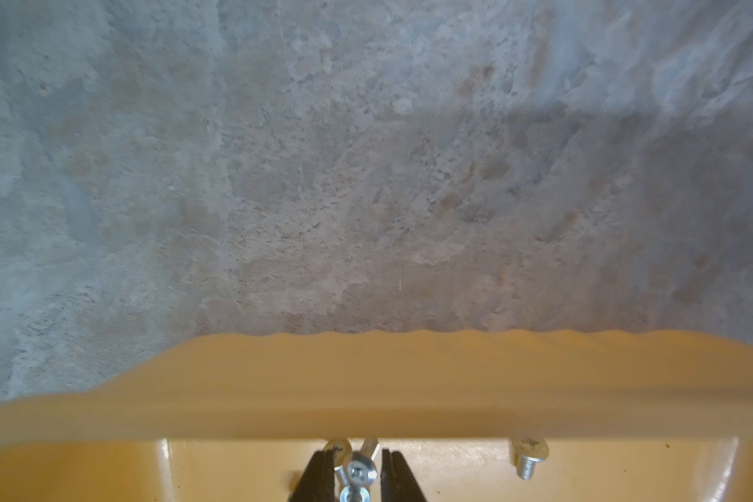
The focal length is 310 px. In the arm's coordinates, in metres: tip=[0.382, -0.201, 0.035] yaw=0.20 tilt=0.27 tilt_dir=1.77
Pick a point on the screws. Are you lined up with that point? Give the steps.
Screws: at (360, 475)
Where the gripper would land: (360, 420)
Error right in the picture ≈ -0.001 m
Error up in the picture ≈ -0.018 m
Picture right, in the arm's axes = (cos(yaw), sin(yaw)) = (cos(0.20), sin(0.20)) = (0.980, 0.199)
Picture up, in the arm's axes = (-sin(yaw), cos(yaw)) = (-0.199, 0.980)
Move = error right · picture right + error up · picture up = -0.001 · (0.980, 0.199) + (-0.018) · (-0.199, 0.980) = (0.003, -0.018) m
New position = tip + move = (0.382, -0.201) + (0.003, -0.018) = (0.385, -0.219) m
Length of the move = √(0.003² + (-0.018)²) = 0.018 m
Lined up (within 0.02 m)? 0.018 < 0.02, so yes
